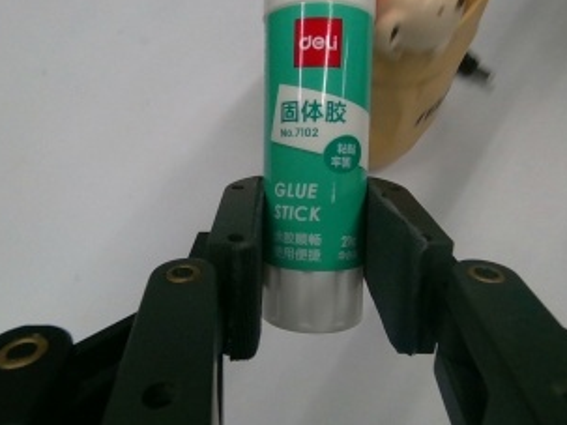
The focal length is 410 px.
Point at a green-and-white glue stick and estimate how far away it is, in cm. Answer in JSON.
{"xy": [320, 14], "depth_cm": 7.7}
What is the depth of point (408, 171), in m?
0.210
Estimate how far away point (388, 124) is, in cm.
17.5
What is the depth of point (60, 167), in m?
0.218
